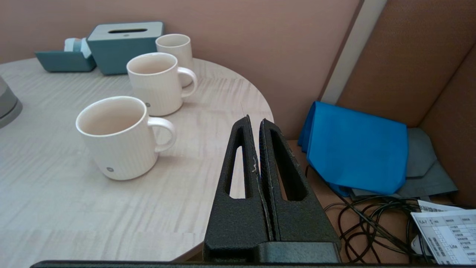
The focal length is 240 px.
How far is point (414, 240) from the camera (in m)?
0.580
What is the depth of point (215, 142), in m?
0.431
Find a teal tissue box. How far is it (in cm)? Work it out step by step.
Pixel: (57, 60)
Edge pixels: (65, 51), (65, 71)
Size in pixels = 71 - 51 = 20 px
Physical size ≈ 5.2 cm
Distance = focal length × physical size / size in pixels = 240 × 5.2 / 20 = 62.4 cm
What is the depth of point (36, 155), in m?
0.407
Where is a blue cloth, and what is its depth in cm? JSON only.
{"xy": [352, 142], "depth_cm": 69.9}
